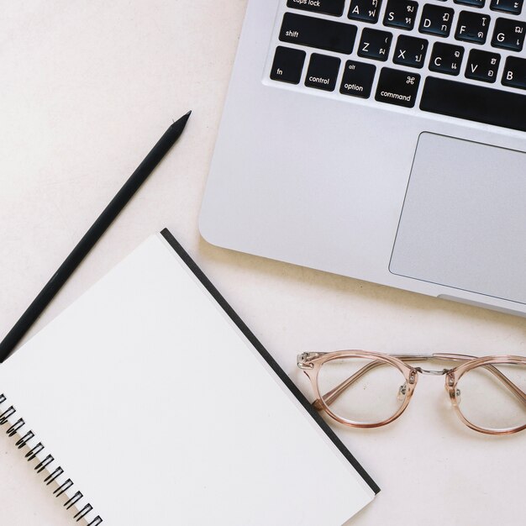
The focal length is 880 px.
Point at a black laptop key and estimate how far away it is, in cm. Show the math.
Pixel: (318, 33)
Edge pixels: (281, 25), (354, 40)
Apparent size = √((354 − 281)² + (40 − 25)²) = 75 px
True size ≈ 3.7 cm
Depth = focal length × true size / apparent size = 880 × 3.7 / 75 = 43.4 cm
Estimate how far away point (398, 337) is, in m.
0.477
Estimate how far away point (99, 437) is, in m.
0.468
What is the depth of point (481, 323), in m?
0.475
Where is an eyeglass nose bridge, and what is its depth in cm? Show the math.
Pixel: (432, 371)
Edge pixels: (414, 369), (449, 371)
Apparent size = √((449 − 414)² + (371 − 369)²) = 35 px
True size ≈ 1.8 cm
Depth = focal length × true size / apparent size = 880 × 1.8 / 35 = 45.3 cm
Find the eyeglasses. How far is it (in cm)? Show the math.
Pixel: (398, 379)
Edge pixels: (297, 365), (524, 394)
Apparent size = √((524 − 297)² + (394 − 365)²) = 229 px
True size ≈ 12.3 cm
Depth = focal length × true size / apparent size = 880 × 12.3 / 229 = 47.3 cm
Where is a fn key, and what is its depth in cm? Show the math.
Pixel: (287, 65)
Edge pixels: (282, 81), (291, 49)
Apparent size = √((291 − 282)² + (81 − 49)²) = 33 px
True size ≈ 1.7 cm
Depth = focal length × true size / apparent size = 880 × 1.7 / 33 = 45.3 cm
